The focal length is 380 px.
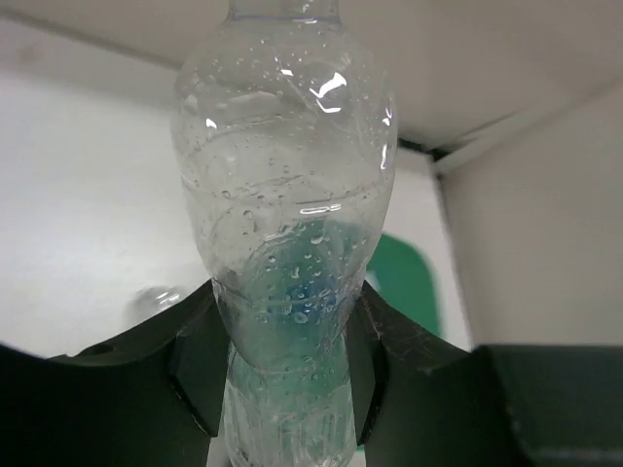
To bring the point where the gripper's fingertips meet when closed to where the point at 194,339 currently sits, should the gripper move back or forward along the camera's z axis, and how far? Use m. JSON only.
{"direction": "back", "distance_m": 0.060}

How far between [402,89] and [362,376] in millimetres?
745

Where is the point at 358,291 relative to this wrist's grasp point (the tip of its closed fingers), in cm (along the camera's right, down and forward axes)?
(2.2, 0.0, -3.1)

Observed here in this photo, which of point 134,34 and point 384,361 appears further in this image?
point 134,34

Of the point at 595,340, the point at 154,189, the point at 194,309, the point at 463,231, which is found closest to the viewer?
the point at 194,309

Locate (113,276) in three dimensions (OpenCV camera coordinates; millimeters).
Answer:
(-251, 52, 500)

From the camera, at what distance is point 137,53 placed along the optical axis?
0.610 m

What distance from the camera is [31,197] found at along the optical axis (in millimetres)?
478

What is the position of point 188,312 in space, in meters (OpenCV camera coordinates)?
(-0.030, 0.020, 0.100)

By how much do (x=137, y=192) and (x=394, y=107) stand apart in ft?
1.749

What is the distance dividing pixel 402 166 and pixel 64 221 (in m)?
0.698

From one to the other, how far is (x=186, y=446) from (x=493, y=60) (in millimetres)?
785

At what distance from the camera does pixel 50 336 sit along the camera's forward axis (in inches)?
17.46

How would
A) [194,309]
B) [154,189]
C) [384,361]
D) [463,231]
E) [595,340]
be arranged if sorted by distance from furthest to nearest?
1. [463,231]
2. [595,340]
3. [154,189]
4. [194,309]
5. [384,361]

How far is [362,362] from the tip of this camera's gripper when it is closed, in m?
0.057

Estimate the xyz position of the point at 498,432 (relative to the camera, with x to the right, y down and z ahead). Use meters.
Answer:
(0.019, 0.019, 0.037)

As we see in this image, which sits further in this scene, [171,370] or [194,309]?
[194,309]

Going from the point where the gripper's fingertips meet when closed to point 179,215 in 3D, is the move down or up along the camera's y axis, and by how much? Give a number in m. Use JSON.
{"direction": "up", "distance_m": 0.049}

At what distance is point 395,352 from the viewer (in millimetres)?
72

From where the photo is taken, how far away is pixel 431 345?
0.254 ft

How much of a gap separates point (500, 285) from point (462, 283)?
0.326ft

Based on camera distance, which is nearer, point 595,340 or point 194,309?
point 194,309

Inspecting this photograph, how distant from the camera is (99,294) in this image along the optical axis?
0.485 metres

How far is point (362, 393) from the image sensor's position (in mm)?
97

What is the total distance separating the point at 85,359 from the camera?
6.5 cm

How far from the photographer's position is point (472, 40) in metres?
0.627

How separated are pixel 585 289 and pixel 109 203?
0.839 metres
